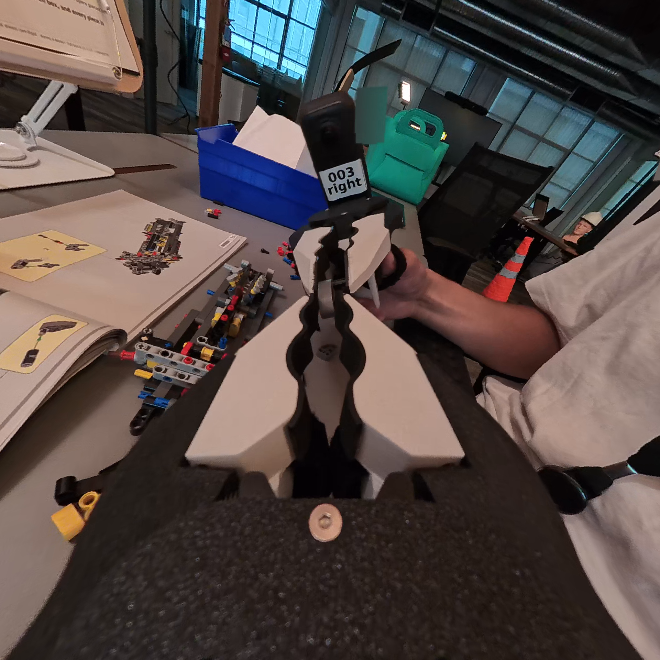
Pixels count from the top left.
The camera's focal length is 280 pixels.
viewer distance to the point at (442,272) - 45.0 inches.
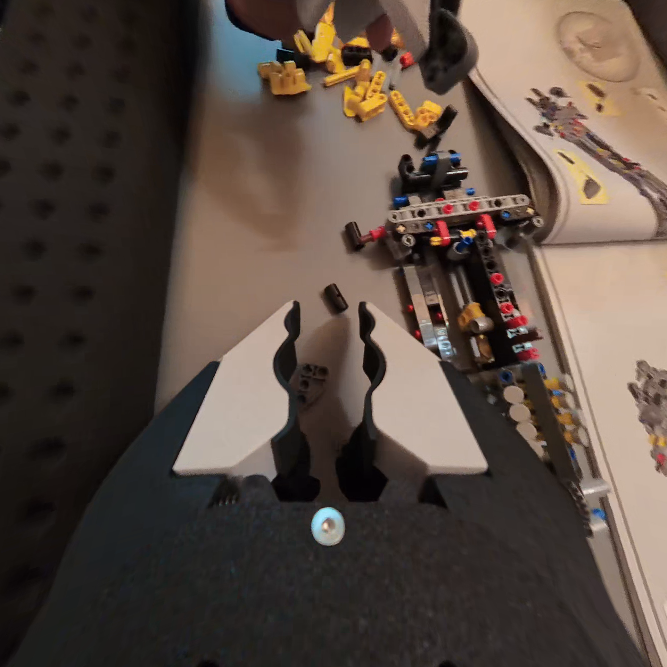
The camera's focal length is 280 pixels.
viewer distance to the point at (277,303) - 6.3 inches.
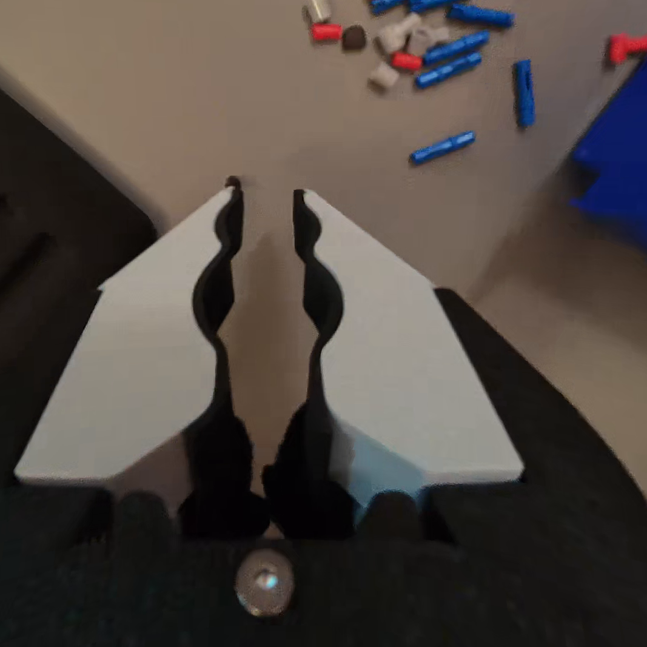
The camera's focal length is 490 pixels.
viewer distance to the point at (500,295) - 8.7 inches.
